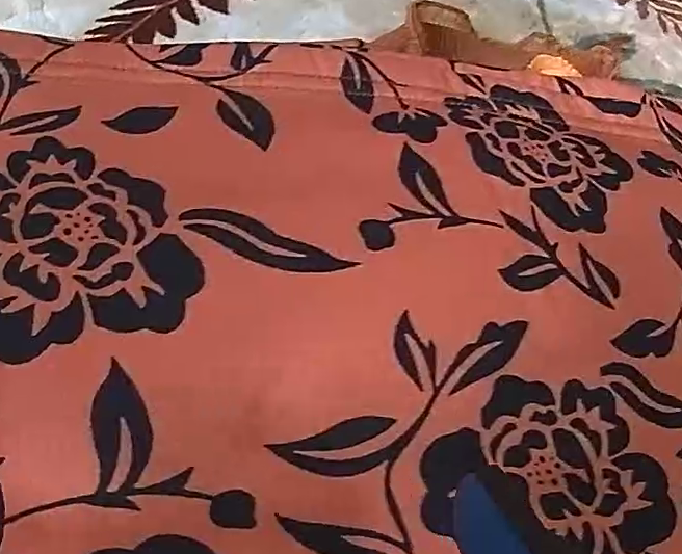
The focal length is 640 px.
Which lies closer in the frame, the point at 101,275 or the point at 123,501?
the point at 123,501

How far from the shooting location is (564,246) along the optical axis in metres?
0.213

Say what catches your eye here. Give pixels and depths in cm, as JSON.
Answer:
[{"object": "orange garment", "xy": [331, 335], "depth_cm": 17.2}]

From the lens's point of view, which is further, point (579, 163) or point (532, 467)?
point (579, 163)

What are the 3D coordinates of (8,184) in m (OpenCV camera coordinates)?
(-0.099, -0.029, 0.173)

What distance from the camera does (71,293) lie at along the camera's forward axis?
15.8cm

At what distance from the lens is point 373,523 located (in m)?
0.145

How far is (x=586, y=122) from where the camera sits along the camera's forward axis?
0.259 metres

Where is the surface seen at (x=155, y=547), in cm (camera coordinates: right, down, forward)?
(-4.0, 6.1, 12.9)

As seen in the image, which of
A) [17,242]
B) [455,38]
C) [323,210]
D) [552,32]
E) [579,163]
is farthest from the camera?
[552,32]

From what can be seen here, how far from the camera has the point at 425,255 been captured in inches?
7.68

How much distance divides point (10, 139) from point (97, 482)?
0.380ft

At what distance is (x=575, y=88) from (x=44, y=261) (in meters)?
0.237

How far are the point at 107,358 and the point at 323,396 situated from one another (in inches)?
2.22

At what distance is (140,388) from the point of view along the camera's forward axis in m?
0.151

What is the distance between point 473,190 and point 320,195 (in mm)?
55

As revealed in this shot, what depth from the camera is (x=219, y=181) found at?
19.4 centimetres

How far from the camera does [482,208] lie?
21.3 centimetres
